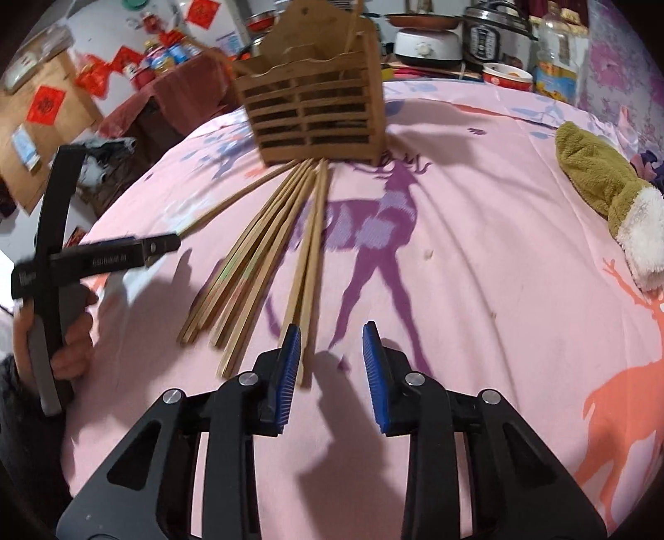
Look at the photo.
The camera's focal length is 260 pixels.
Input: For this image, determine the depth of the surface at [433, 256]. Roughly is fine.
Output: approximately 156 mm
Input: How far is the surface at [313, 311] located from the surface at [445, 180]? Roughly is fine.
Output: approximately 160 mm
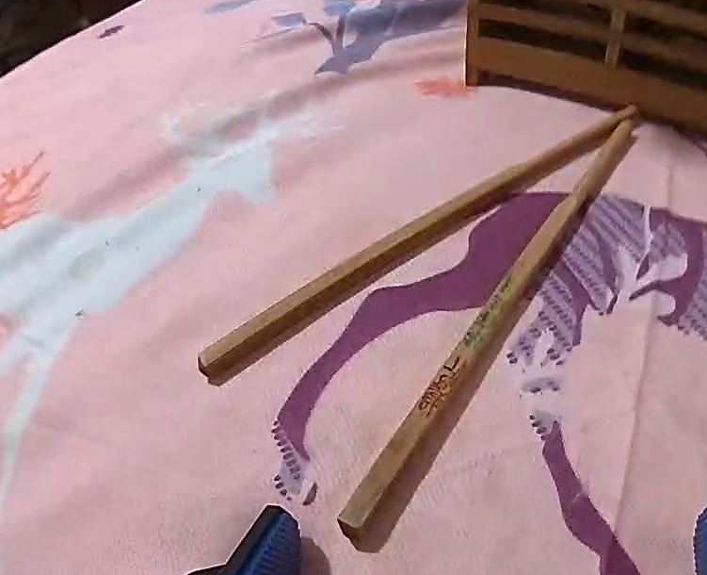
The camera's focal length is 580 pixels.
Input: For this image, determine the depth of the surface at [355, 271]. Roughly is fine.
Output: approximately 171 mm
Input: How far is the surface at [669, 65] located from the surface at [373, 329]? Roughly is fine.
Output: approximately 173 mm
